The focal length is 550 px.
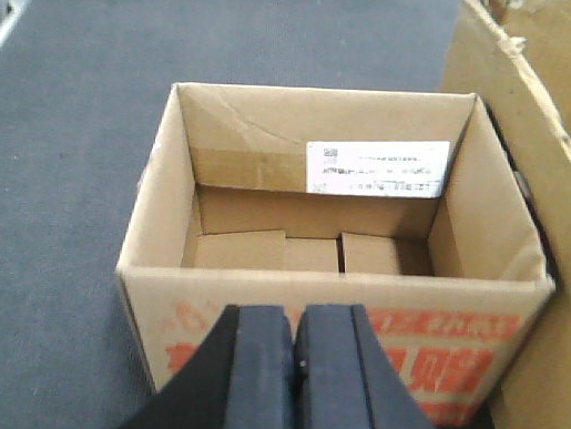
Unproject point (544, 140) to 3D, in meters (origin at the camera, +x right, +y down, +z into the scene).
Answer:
(0.123, -0.035, 0.261)

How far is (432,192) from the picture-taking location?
0.381 metres

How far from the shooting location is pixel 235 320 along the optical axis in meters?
0.098

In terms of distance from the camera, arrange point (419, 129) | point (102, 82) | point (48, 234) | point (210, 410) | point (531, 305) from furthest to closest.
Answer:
point (102, 82), point (48, 234), point (419, 129), point (531, 305), point (210, 410)

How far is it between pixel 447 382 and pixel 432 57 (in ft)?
1.605

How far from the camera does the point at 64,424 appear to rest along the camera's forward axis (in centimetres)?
33.6

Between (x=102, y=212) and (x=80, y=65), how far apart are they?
0.253 m

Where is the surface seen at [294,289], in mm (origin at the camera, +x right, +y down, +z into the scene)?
(4, 32, 232)

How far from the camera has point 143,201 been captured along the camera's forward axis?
258 mm

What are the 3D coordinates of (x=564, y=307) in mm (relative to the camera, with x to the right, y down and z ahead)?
(120, 40, 240)

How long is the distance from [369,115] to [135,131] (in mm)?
303

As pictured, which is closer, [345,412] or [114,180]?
[345,412]

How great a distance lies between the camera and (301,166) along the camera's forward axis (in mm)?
350

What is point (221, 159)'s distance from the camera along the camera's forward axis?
346mm

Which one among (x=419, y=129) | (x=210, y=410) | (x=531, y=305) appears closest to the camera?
(x=210, y=410)

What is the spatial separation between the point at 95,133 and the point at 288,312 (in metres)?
0.370

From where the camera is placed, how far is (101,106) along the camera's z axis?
22.43 inches

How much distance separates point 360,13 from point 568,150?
21.17 inches

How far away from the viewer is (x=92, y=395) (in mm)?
348

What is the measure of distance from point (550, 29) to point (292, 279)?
323 millimetres

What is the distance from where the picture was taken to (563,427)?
0.242 metres

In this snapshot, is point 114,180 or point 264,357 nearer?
point 264,357

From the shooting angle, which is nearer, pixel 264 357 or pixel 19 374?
pixel 264 357
